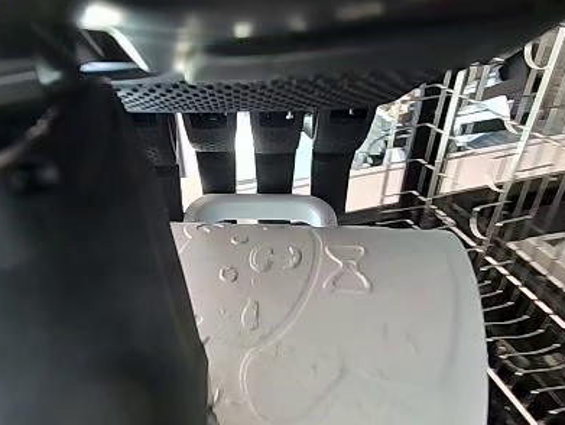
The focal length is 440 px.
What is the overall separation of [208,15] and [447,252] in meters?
0.071

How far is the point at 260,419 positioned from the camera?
79mm

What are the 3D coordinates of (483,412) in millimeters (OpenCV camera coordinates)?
(37, 37, 82)

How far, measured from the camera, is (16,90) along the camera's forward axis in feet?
0.137

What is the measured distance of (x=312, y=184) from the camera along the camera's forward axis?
0.151 m

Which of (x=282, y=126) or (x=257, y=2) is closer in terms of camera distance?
(x=257, y=2)

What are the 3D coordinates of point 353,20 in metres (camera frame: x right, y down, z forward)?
(0.008, -0.021, 0.051)

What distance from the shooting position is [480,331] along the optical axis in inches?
3.38

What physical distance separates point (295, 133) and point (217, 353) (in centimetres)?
7.4

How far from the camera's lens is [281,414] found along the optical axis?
0.079 meters

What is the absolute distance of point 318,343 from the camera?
0.085 metres

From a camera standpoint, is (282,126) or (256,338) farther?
(282,126)

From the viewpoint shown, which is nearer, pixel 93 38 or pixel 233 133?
pixel 93 38

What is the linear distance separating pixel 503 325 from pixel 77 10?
0.528m

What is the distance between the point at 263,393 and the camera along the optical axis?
8.0 centimetres

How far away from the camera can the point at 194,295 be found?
3.69 inches
